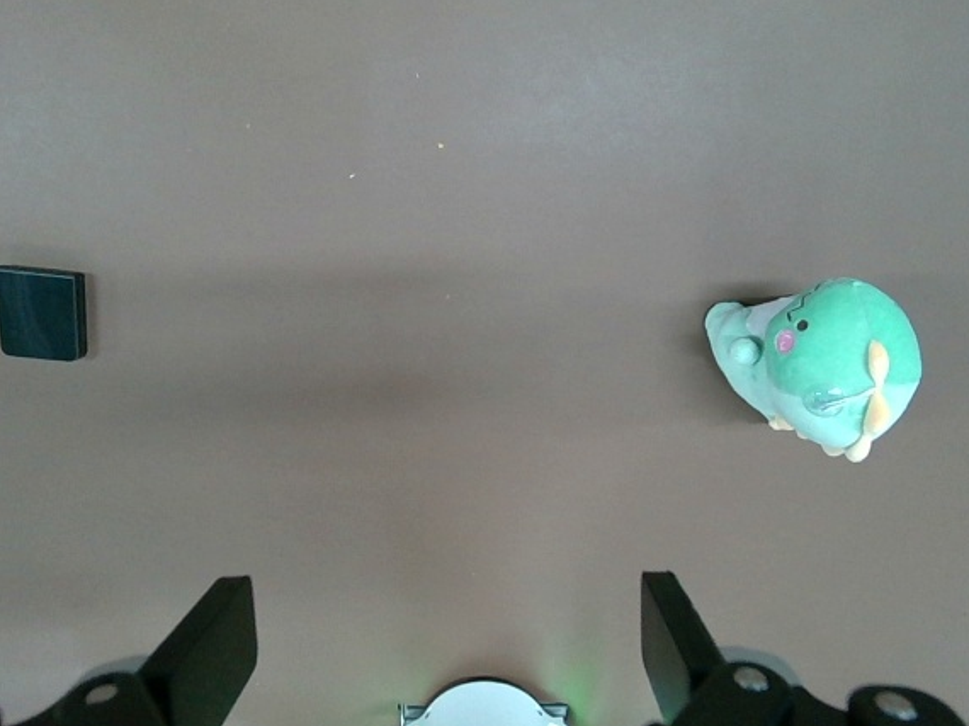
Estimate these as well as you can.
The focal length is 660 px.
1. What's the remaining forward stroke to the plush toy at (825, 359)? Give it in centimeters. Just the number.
29
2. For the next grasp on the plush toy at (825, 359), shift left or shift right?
right
